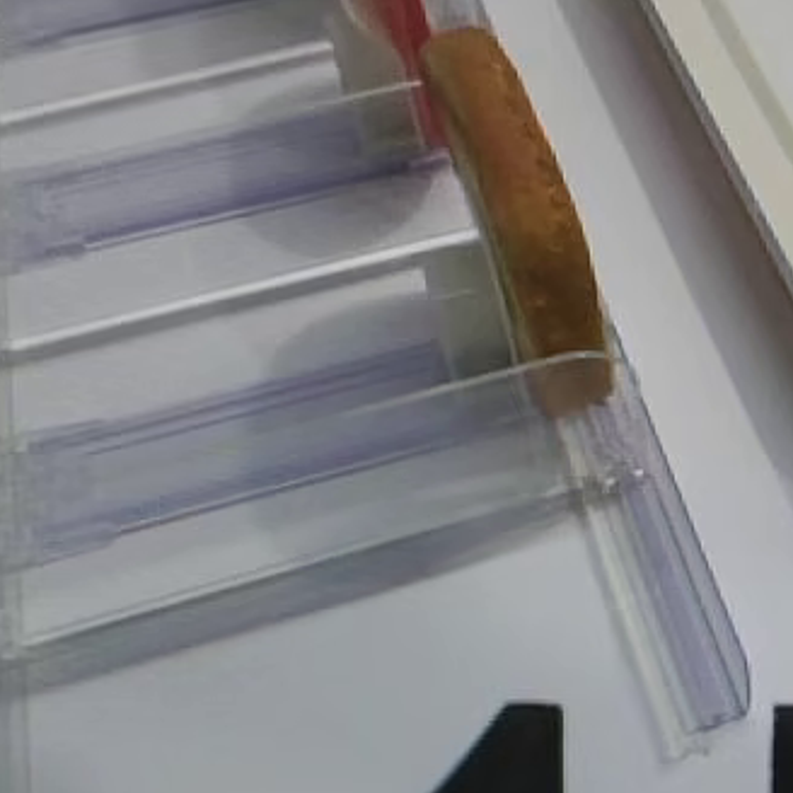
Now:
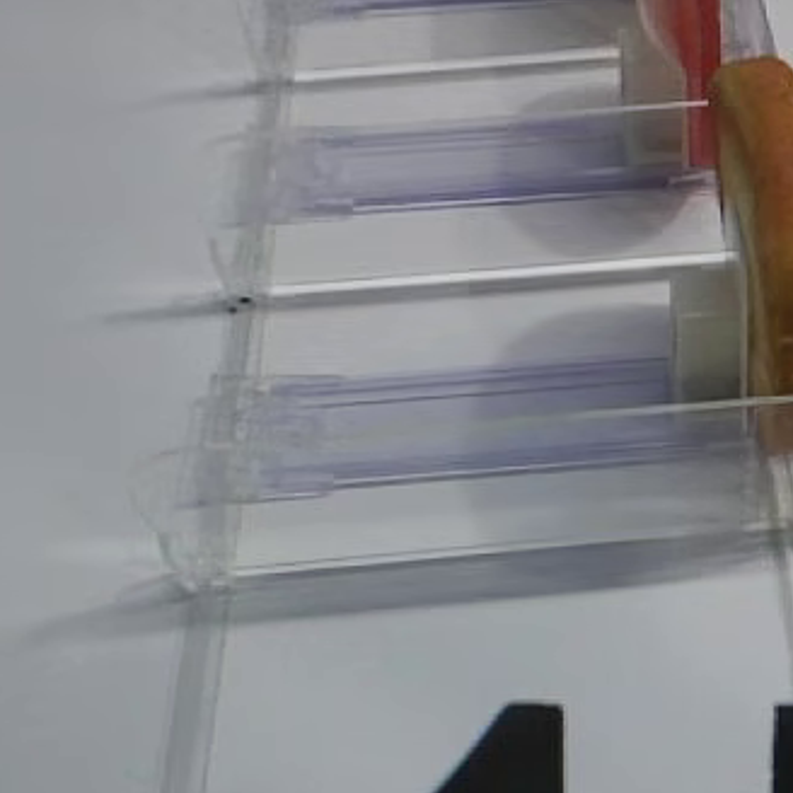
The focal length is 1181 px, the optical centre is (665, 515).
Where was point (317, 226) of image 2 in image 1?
[49, 270]
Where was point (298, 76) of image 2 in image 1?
[2, 118]
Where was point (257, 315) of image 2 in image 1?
[0, 373]
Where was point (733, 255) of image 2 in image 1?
[475, 228]
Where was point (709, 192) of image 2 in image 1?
[450, 169]
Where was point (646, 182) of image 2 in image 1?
[386, 170]
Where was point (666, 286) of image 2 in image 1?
[419, 271]
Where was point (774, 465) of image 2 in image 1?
[562, 428]
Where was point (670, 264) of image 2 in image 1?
[425, 248]
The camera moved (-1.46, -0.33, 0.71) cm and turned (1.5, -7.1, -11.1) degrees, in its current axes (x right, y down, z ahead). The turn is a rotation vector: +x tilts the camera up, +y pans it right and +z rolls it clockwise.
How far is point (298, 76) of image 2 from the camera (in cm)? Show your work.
In image 1: (2, 118)
Lens distortion: small
Corrected for the turn = (2, 118) rotated by (-1.5, 7.1, 11.1) degrees = (265, 74)
Shift in x = 265 − 298 = -33 px
Pixels from centre = 265 − 665 = -400 px
Depth = (focal length × move right − pixels from centre × move ahead) ÷ shift = (1181 × (-1.46) − (-400) × 0.71) ÷ (-33) = (-1724.26 − (-284)) ÷ (-33) = -1440.26 ÷ (-33) = 43.6 cm
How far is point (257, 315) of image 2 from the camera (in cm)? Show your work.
In image 1: (0, 373)
Lens distortion: too large to triangulate
Depth ≈ 37.3 cm
